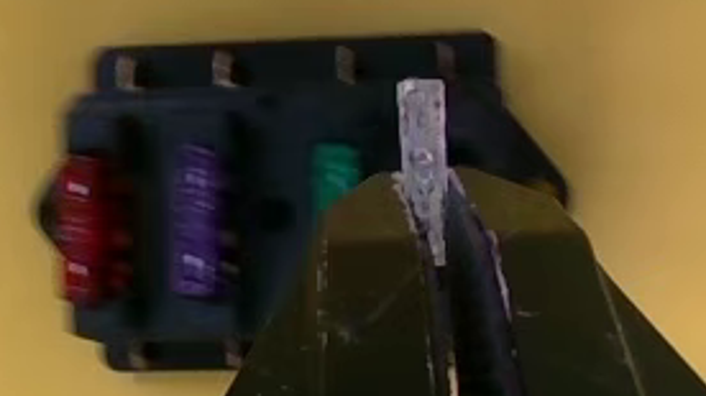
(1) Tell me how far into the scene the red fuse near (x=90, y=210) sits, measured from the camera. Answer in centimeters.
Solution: 14.0 cm
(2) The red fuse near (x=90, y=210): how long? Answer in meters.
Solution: 0.021 m
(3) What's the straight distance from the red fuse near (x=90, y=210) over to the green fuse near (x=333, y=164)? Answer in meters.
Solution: 0.034 m
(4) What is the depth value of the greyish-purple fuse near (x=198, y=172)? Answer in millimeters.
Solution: 139 mm
